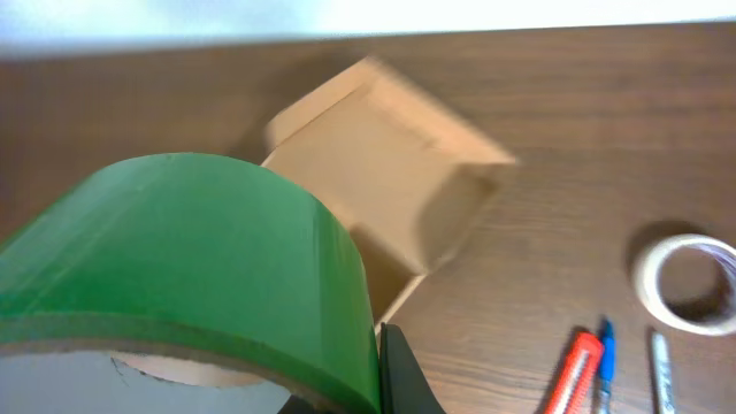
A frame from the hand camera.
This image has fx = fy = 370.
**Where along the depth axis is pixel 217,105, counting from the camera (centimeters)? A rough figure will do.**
about 51 centimeters

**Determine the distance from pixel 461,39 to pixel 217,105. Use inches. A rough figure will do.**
about 13 inches

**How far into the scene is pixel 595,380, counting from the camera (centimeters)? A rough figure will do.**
about 37 centimeters

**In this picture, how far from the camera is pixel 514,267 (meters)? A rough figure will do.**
about 0.41 meters

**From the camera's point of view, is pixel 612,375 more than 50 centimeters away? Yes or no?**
no

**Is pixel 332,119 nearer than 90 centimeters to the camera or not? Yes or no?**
yes

